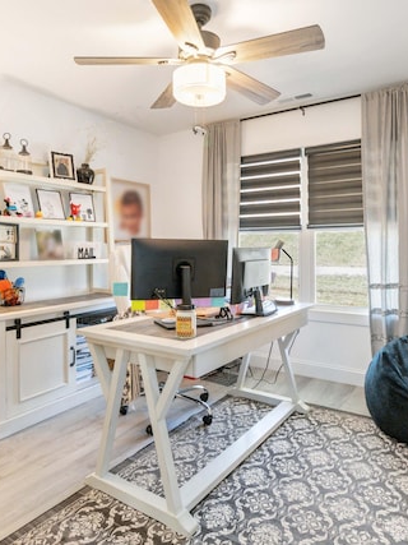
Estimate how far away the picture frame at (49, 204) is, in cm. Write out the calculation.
Endpoints: (50, 189), (50, 219)
Actual size ≈ 24.1 cm
Apparent size = 219 - 189 = 30 px
Focal length ≈ 390 px
Depth = focal length * actual size / apparent size = 390 * 24.1 / 30 = 313.3 cm
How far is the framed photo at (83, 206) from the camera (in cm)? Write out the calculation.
Endpoints: (82, 193), (82, 220)
Actual size ≈ 24.2 cm
Apparent size = 220 - 193 = 27 px
Depth = focal length * actual size / apparent size = 390 * 24.2 / 27 = 349.6 cm
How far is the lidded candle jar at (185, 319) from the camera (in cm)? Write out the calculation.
Endpoints: (186, 305), (186, 338)
Actual size ≈ 16.3 cm
Apparent size = 338 - 305 = 33 px
Depth = focal length * actual size / apparent size = 390 * 16.3 / 33 = 192.6 cm
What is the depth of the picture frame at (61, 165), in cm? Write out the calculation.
Endpoints: (62, 152), (62, 179)
Actual size ≈ 22.1 cm
Apparent size = 179 - 152 = 27 px
Depth = focal length * actual size / apparent size = 390 * 22.1 / 27 = 319.2 cm
